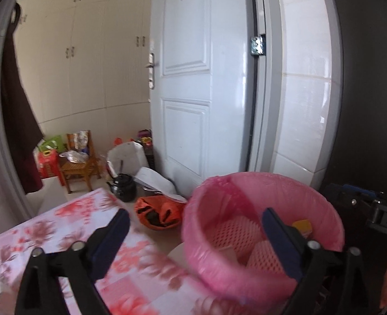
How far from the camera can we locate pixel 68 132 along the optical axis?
5.206 feet

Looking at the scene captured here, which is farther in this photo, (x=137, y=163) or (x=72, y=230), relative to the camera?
(x=137, y=163)

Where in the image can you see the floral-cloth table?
[59,247]

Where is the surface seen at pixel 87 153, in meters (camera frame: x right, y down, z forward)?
(-1.028, -0.051, 1.419)

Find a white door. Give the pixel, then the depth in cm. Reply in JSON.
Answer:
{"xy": [191, 92], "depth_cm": 87.9}

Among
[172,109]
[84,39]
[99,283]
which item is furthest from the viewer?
[84,39]

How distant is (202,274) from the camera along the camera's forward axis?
0.15 meters

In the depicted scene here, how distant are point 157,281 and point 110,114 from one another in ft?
6.34

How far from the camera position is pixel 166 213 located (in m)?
0.97

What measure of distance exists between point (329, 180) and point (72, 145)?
1.95m

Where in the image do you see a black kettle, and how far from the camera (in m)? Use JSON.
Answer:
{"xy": [122, 186], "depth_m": 1.257}

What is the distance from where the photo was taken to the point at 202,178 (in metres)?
0.99

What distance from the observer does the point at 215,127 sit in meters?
0.80

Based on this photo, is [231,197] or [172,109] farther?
[172,109]

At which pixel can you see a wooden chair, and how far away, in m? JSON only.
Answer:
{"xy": [79, 166], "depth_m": 1.298}

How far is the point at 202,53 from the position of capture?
732mm

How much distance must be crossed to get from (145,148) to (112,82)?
0.91m

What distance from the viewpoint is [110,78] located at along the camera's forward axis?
62.75 inches

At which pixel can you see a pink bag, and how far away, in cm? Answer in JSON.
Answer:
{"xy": [224, 280], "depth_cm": 13.4}

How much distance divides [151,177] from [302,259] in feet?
3.54

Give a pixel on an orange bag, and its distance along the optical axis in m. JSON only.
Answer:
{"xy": [158, 211], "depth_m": 0.982}

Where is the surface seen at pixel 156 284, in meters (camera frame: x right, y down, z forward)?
(-0.050, 0.168, 0.176)

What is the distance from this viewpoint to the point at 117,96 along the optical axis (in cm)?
170.7
